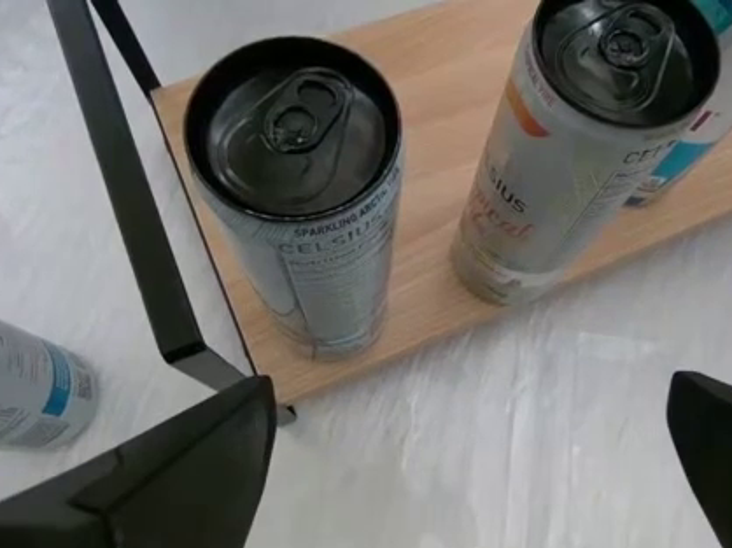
The distance between the camera and the can located at x=617, y=60 comes out to 15.8 cm.
In the wrist camera view, aligning the jaws with the can located at x=617, y=60 takes a move of 4.5 cm right and 6.7 cm up.
